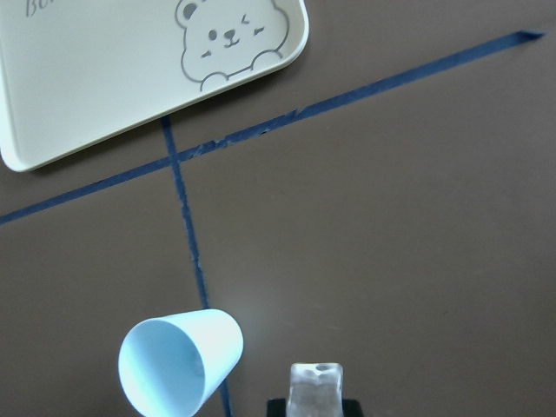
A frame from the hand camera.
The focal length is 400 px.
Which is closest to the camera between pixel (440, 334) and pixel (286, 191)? pixel (440, 334)
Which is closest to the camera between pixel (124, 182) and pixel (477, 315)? pixel (477, 315)
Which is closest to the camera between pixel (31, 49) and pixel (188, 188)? pixel (188, 188)
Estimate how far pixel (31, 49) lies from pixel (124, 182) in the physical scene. 0.208 meters
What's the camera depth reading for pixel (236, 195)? 0.366 meters
